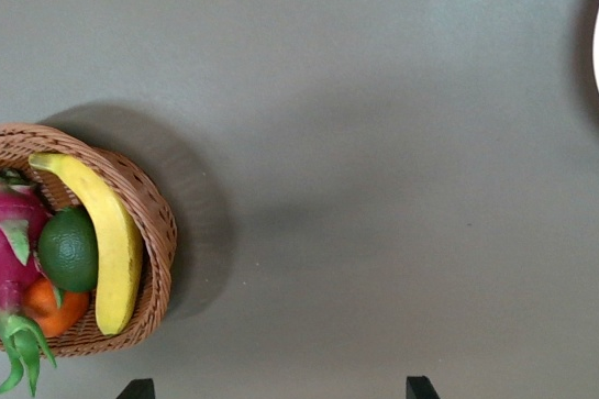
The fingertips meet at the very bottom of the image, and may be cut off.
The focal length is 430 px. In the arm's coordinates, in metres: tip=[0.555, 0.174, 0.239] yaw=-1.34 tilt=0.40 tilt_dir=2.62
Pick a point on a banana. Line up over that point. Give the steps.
Banana: at (120, 242)
Going straight down, the gripper lands at: (370, 193)
Gap right in the picture ≈ -0.226 m
Gap up in the picture ≈ -0.047 m
Picture right, in the arm's axes = (cos(yaw), sin(yaw)) = (cos(-1.34), sin(-1.34)) = (0.229, -0.973)
Picture up, in the arm's axes = (-sin(yaw), cos(yaw)) = (0.973, 0.229)
Move = gap right × picture right + gap up × picture up = -0.226 × (0.229, -0.973) + (-0.047) × (0.973, 0.229) = (-0.097, 0.209) m
Target = tip + move = (0.555, 0.174) + (-0.097, 0.209) = (0.458, 0.383) m
Length of the move = √((-0.097)² + 0.209²) = 0.230 m
Lined up before moving (within 0.02 m)? 0.230 ≥ 0.02, so no
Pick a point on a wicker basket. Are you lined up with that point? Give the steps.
Wicker basket: at (4, 145)
Going straight down, the gripper lands at: (370, 193)
Gap right in the picture ≈ -0.329 m
Gap up in the picture ≈ 0.042 m
Picture right, in the arm's axes = (cos(yaw), sin(yaw)) = (cos(-1.34), sin(-1.34)) = (0.229, -0.973)
Picture up, in the arm's axes = (-sin(yaw), cos(yaw)) = (0.973, 0.229)
Move = gap right × picture right + gap up × picture up = -0.329 × (0.229, -0.973) + 0.042 × (0.973, 0.229) = (-0.034, 0.330) m
Target = tip + move = (0.555, 0.174) + (-0.034, 0.330) = (0.521, 0.504) m
Length of the move = √((-0.034)² + 0.330²) = 0.332 m
Lined up (within 0.02 m)? 0.332 ≥ 0.02, so no
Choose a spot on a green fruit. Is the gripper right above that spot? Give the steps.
Green fruit: at (68, 255)
Going straight down, the gripper lands at: (370, 193)
Gap right in the picture ≈ -0.273 m
Gap up in the picture ≈ -0.058 m
Picture right, in the arm's axes = (cos(yaw), sin(yaw)) = (cos(-1.34), sin(-1.34)) = (0.229, -0.973)
Picture up, in the arm's axes = (-sin(yaw), cos(yaw)) = (0.973, 0.229)
Move = gap right × picture right + gap up × picture up = -0.273 × (0.229, -0.973) + (-0.058) × (0.973, 0.229) = (-0.119, 0.252) m
Target = tip + move = (0.555, 0.174) + (-0.119, 0.252) = (0.436, 0.426) m
Length of the move = √((-0.119)² + 0.252²) = 0.279 m
Lined up (within 0.02 m)? 0.279 ≥ 0.02, so no
